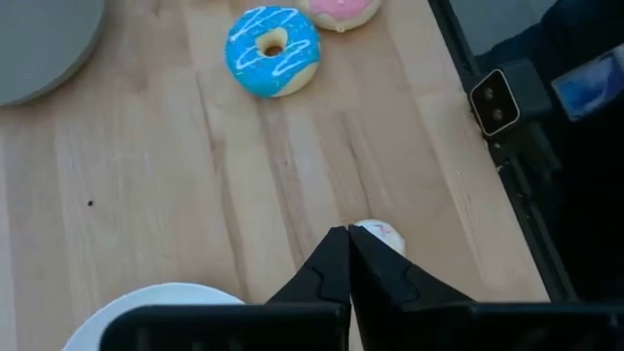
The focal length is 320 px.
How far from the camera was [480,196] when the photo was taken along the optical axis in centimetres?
26.1

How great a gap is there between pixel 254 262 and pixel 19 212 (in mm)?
217

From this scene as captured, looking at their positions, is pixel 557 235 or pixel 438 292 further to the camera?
pixel 557 235

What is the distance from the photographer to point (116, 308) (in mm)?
239

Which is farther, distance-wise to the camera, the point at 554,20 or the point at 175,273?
the point at 554,20

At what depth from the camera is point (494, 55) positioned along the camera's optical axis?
28.8 cm

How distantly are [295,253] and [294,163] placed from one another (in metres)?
0.076

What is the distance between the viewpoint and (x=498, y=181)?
0.861 feet

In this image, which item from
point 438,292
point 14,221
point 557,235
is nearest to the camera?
point 438,292

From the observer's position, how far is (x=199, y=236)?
26.5cm

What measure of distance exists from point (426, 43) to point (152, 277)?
31.8 centimetres

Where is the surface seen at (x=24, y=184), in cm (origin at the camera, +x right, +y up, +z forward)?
(-26.2, -0.5, 28.3)

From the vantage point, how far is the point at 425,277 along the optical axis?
6.8cm

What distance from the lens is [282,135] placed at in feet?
0.921

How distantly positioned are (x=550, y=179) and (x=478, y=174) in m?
0.058

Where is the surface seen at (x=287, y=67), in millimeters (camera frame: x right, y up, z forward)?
(-23, 92, 261)

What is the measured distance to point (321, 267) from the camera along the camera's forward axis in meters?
0.073
